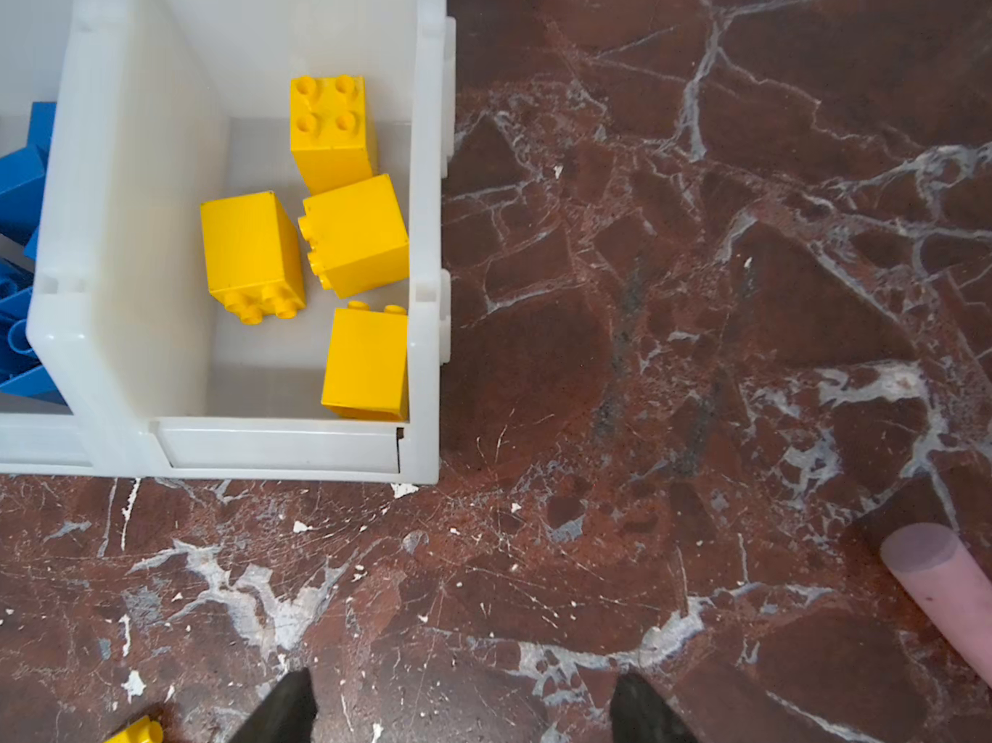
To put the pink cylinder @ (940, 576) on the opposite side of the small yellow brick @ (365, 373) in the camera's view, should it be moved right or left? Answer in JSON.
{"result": "left"}
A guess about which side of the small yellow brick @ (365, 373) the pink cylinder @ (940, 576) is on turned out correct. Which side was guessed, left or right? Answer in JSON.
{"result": "right"}
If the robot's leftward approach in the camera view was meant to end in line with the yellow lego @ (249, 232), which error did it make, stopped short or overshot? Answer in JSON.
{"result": "stopped short"}
